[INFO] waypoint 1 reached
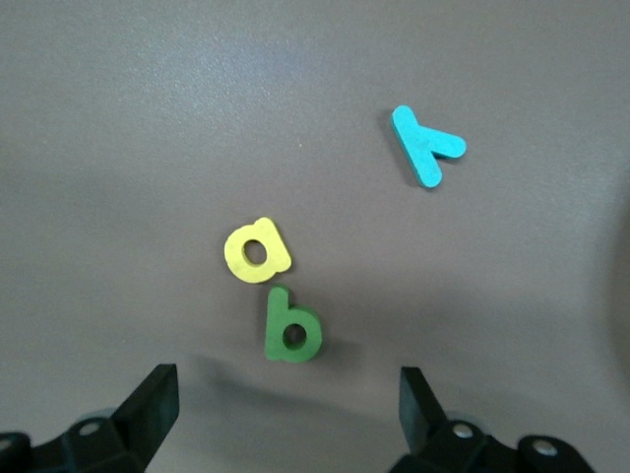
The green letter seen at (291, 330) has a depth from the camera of 0.171 m.
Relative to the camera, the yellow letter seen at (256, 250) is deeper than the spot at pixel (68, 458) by 0.073 m.
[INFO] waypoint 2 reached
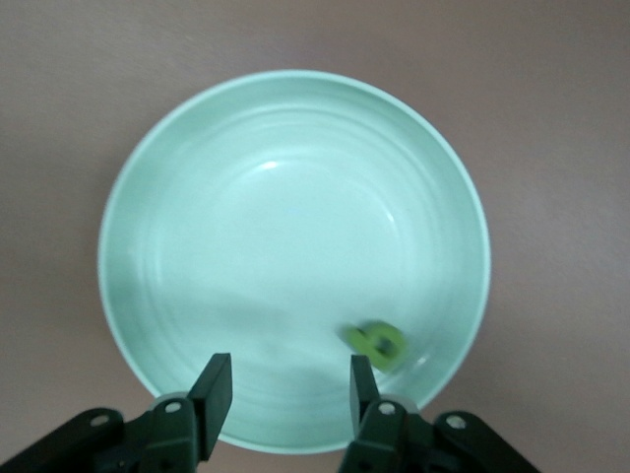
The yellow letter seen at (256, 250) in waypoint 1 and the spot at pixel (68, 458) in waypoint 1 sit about 0.095 m from each other.
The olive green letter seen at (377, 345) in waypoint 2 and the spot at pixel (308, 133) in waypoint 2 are 0.122 m apart.
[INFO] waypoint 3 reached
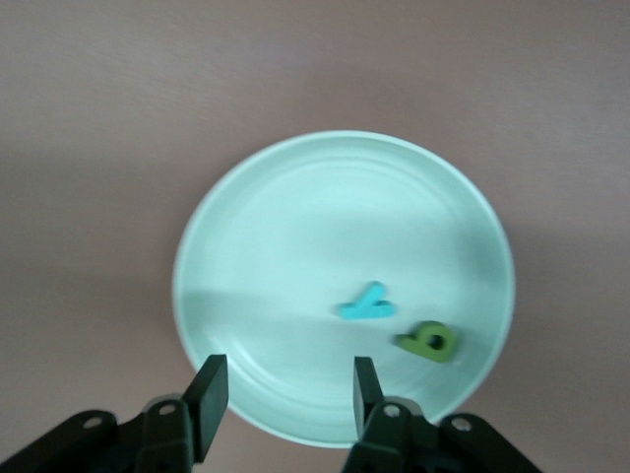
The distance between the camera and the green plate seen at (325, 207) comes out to 0.230 m.
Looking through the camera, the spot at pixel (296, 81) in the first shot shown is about 0.160 m away.
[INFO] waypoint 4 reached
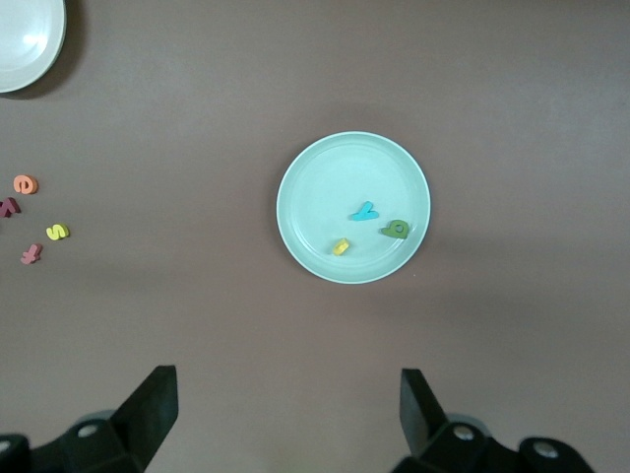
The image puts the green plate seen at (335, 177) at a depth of 0.501 m.
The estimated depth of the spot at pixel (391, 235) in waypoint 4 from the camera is 0.512 m.
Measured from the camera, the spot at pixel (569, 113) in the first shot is 0.160 m away.
